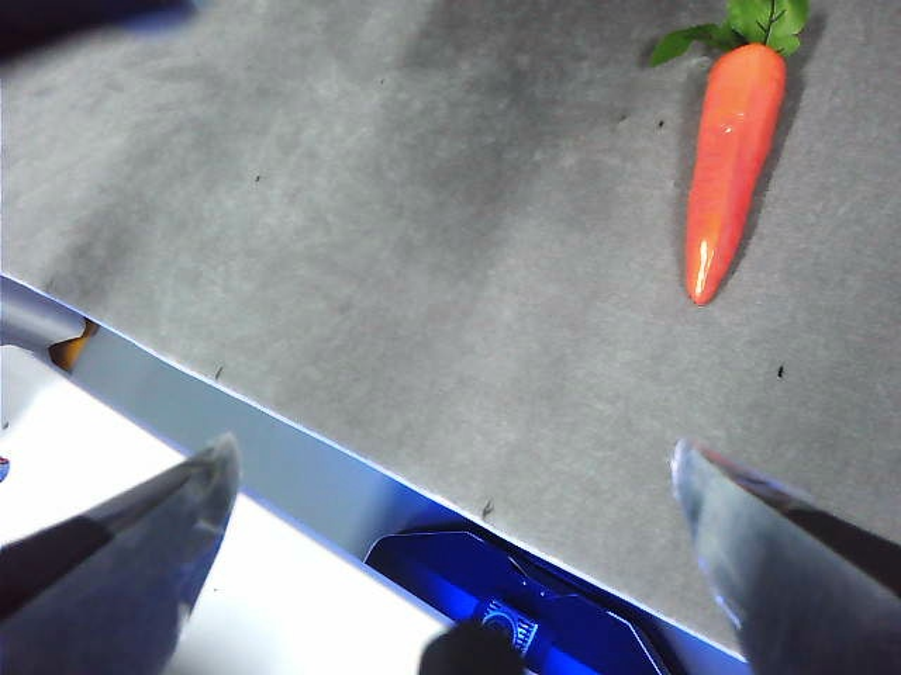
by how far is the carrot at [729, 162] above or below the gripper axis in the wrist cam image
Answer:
3.7 cm up
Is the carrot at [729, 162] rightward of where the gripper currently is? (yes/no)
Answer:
yes
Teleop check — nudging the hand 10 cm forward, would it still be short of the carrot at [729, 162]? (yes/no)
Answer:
yes
